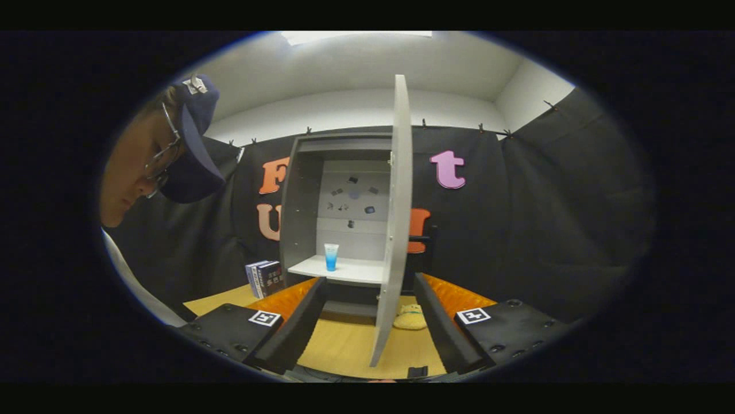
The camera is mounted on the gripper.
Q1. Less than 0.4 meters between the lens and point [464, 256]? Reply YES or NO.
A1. NO

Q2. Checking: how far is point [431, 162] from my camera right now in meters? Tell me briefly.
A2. I'd estimate 1.025 meters.

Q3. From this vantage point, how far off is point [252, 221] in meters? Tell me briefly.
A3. It's 1.085 meters away.

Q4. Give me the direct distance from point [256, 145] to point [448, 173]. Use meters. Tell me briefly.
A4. I get 1.362 meters.

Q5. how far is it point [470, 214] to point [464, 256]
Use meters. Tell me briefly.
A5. About 0.281 meters apart.

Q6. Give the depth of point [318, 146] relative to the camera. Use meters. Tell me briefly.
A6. Approximately 0.676 meters.

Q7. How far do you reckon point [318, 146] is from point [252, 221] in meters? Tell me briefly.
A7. About 0.837 meters, straight-line.

